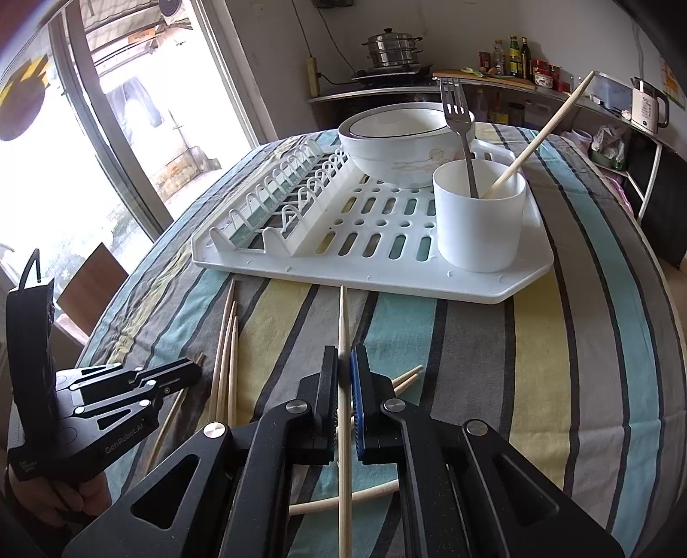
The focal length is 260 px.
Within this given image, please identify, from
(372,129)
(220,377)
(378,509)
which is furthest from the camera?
(372,129)

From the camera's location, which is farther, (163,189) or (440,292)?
(163,189)

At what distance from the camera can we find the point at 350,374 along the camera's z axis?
0.111m

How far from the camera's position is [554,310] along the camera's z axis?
148mm

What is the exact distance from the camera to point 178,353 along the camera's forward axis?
20.9 centimetres

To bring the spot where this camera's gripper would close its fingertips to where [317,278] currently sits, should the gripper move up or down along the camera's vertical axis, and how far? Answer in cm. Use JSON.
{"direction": "up", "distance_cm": 4.4}

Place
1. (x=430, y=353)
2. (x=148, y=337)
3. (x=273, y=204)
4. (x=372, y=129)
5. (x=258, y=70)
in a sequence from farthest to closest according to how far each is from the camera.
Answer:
(x=258, y=70), (x=273, y=204), (x=372, y=129), (x=148, y=337), (x=430, y=353)

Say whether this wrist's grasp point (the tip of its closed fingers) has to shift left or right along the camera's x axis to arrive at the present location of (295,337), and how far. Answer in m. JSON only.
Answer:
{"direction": "left", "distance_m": 0.036}

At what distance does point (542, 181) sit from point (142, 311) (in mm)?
541

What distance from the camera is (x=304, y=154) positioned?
14.64 inches

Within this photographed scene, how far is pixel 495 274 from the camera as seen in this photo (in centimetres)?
16.5

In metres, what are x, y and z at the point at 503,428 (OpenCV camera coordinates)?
(0.092, 0.080, 0.114)

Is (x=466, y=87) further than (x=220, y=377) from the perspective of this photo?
Yes

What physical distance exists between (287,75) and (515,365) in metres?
1.383

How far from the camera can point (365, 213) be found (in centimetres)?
26.6

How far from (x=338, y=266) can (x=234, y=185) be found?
35.5cm

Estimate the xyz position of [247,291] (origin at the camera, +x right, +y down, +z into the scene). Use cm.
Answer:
(-8.8, 0.3, 23.9)

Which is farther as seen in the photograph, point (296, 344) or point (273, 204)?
point (273, 204)

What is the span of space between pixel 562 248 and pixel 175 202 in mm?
3592

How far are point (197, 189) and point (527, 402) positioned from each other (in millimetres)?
3449

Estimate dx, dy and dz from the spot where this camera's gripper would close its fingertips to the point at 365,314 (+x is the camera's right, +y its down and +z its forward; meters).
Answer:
(0.016, -0.017, 0.060)

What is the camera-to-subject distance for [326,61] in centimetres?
107.0

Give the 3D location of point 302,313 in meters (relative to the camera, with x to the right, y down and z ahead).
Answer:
(-0.031, 0.020, 0.205)

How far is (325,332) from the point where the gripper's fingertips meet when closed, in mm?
61

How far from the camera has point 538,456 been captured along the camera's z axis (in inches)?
3.72

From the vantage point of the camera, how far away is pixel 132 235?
0.807 m

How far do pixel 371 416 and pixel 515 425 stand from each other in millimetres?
106
